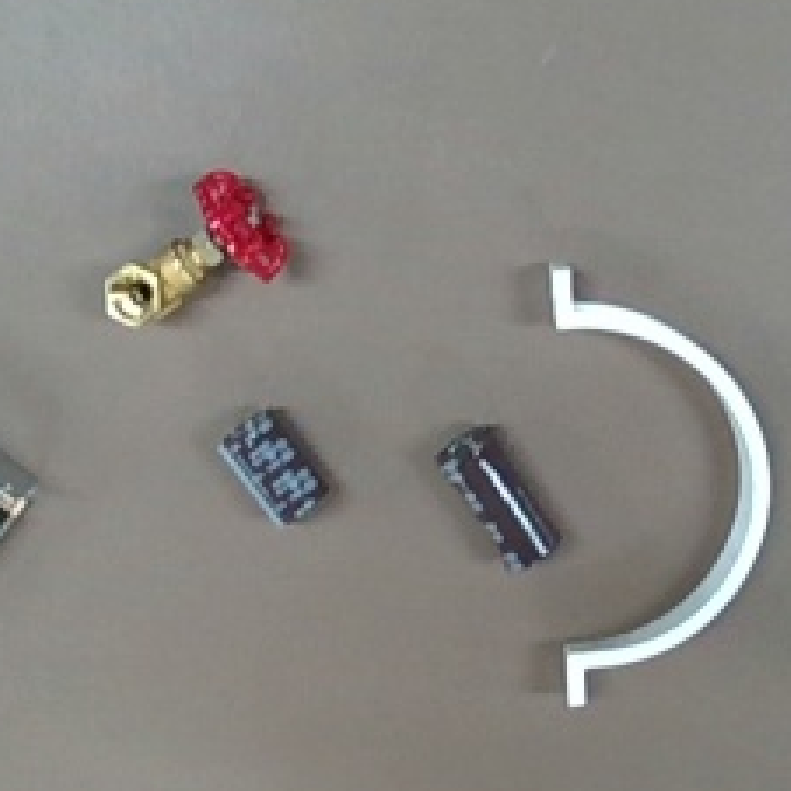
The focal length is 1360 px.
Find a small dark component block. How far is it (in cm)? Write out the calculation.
Pixel: (481, 467)
Endpoints: (460, 434), (544, 559)
Size in the image = sqrt((544 - 460)^2 + (559 - 434)^2) = 151 px
Physical size ≈ 6.6 cm
Depth = focal length * physical size / size in the image = 1360 * 6.6 / 151 = 59.4 cm
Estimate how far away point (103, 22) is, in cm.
58.1
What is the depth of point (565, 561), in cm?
62.6
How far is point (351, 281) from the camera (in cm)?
60.1
